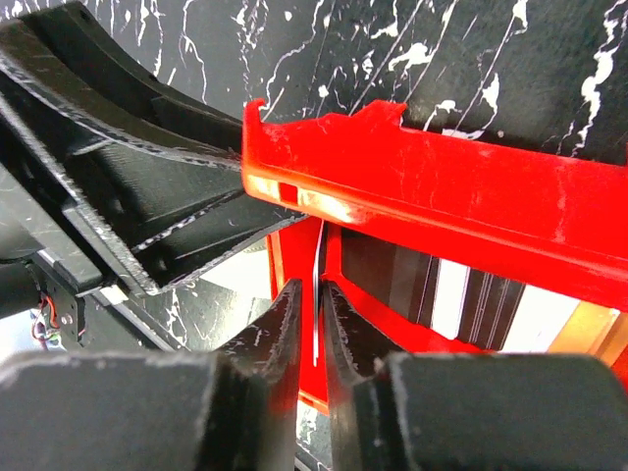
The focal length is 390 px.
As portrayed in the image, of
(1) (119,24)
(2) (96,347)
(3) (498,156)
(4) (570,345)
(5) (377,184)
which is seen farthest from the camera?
(2) (96,347)

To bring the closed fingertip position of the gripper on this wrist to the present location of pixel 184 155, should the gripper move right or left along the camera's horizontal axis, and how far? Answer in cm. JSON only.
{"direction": "left", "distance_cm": 4.5}

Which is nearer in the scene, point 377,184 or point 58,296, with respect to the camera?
point 377,184

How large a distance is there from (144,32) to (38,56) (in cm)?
20.9

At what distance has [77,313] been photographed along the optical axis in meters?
0.452

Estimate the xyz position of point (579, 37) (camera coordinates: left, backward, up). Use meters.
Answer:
(-0.105, -0.153, 0.081)

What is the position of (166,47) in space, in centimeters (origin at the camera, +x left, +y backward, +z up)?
(11.1, -28.0, 14.1)

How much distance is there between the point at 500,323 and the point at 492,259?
0.353ft

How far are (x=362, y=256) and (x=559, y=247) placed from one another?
0.434 ft

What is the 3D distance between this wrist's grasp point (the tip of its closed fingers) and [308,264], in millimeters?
50

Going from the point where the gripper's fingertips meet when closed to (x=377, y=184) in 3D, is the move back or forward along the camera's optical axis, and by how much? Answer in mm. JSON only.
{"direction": "back", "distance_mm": 44}

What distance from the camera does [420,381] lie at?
0.128 feet

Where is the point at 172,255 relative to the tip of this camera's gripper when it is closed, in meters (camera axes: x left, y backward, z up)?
(0.060, -0.013, 0.013)

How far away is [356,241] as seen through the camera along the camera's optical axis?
0.210 m

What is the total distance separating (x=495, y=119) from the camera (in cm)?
17.7

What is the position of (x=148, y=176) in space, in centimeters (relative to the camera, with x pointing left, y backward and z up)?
(6.3, -14.2, 2.4)

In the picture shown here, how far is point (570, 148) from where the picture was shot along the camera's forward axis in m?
0.164

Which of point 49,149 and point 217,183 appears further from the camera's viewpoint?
point 217,183

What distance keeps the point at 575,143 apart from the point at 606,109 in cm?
1.6

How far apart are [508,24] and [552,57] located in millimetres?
24

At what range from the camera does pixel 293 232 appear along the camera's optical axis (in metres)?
0.188

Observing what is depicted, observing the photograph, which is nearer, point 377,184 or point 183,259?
point 377,184

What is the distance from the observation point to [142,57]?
296 mm

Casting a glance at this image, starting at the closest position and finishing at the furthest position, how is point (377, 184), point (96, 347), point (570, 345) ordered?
point (377, 184), point (570, 345), point (96, 347)

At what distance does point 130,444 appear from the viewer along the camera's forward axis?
32mm

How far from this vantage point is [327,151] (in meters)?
0.130

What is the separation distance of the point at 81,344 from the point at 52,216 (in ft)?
1.404
